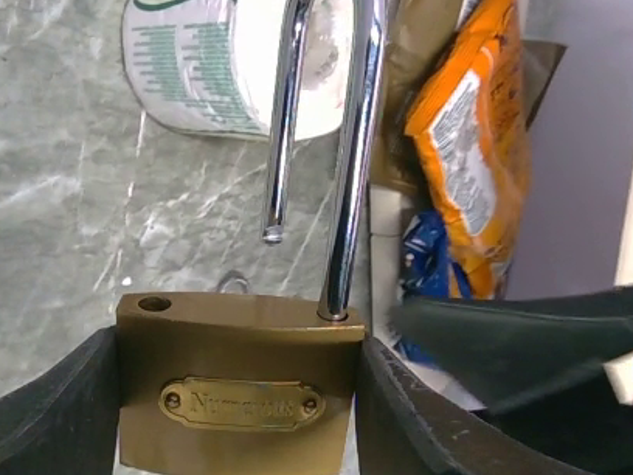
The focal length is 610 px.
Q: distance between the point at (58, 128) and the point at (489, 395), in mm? About 246 mm.
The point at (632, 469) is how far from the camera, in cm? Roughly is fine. About 21 cm.
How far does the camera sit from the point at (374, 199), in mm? About 544 mm.
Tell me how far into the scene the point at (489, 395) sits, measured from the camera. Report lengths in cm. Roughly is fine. About 24 cm.
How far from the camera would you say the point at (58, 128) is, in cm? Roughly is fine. About 31 cm.
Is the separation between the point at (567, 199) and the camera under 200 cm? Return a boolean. True
